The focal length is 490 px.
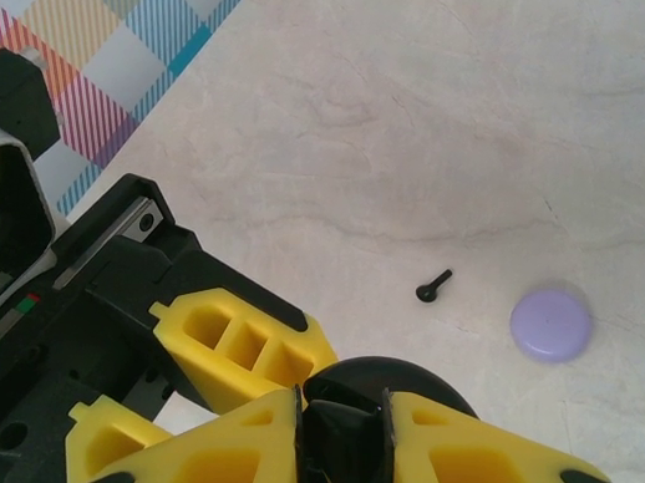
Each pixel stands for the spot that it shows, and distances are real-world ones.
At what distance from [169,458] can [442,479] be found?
0.125 ft

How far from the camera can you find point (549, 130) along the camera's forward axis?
393mm

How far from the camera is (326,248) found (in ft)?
1.45

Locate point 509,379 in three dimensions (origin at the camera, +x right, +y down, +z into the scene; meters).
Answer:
(0.128, 0.094, 0.330)

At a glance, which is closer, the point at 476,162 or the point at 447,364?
the point at 447,364

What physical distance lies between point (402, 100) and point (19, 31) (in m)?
0.45

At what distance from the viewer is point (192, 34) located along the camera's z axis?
72.1 centimetres

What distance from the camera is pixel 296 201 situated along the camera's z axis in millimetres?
480

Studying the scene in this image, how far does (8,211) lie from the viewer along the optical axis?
94 millimetres

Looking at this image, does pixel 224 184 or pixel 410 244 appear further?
pixel 224 184

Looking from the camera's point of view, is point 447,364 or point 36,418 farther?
point 447,364

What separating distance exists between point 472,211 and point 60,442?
34.6 centimetres

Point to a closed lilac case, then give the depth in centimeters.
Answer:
[553, 320], 31.6 centimeters

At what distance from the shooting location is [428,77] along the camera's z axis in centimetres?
47.3

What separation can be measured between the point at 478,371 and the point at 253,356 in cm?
25.5

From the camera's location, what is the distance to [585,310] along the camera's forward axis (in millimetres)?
326

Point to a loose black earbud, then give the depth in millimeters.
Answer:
[432,290], 372 millimeters

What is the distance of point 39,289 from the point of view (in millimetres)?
124

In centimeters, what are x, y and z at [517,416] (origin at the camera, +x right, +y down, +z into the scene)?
(12.9, 11.5, 31.9)
